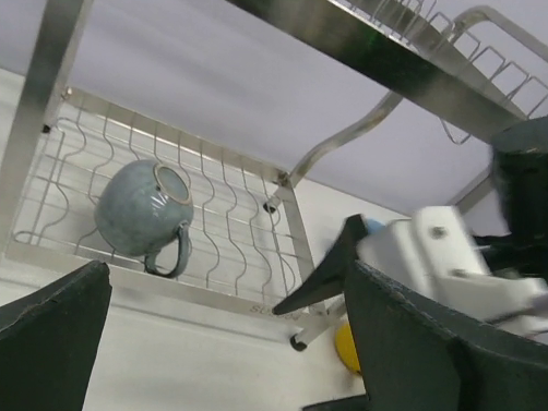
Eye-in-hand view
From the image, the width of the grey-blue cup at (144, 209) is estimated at 99mm.
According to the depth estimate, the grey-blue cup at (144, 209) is 429mm from the camera.
